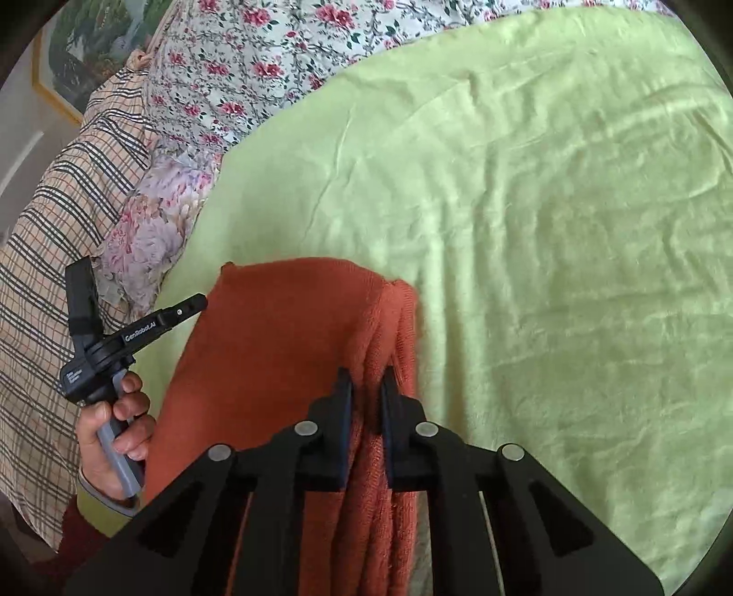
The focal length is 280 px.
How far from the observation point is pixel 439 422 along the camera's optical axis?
0.388ft

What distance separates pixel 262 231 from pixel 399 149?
0.561ft

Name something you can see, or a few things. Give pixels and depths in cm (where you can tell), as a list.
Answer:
- rust-orange knit garment [284, 349]: 14.8 cm
- beige plaid cloth [55, 229]

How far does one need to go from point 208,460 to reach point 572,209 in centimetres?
18.6

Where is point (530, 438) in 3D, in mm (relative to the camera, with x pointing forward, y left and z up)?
(87, -64, -49)

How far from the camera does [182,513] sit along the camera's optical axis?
47 mm

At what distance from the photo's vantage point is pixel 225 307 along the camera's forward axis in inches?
8.04

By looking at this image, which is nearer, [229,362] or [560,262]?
[560,262]

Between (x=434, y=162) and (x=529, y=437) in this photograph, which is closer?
(x=529, y=437)

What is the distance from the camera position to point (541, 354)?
10.0 cm

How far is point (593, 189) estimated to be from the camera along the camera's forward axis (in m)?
0.105

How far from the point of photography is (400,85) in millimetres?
230

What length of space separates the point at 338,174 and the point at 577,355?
0.783ft

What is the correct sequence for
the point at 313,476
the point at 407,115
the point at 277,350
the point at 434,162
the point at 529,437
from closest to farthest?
the point at 313,476
the point at 529,437
the point at 277,350
the point at 434,162
the point at 407,115

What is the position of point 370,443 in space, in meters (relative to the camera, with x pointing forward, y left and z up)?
(0.100, -0.002, -0.051)

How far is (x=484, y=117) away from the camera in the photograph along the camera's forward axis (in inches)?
6.64

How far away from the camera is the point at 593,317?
88 mm

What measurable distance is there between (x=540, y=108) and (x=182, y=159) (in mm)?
690
